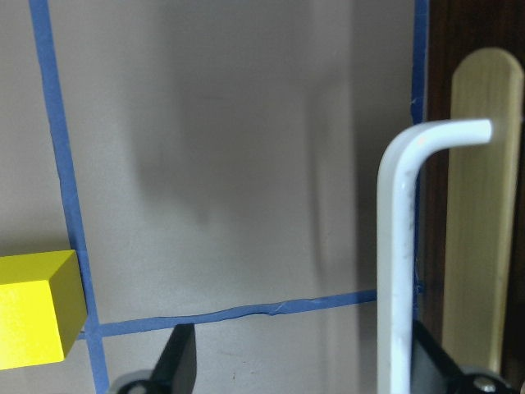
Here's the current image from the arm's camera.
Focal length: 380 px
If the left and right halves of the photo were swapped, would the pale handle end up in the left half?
yes
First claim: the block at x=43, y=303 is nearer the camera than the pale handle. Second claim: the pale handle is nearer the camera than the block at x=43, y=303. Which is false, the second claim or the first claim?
the first claim
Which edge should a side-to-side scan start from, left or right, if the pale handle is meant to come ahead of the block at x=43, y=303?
right
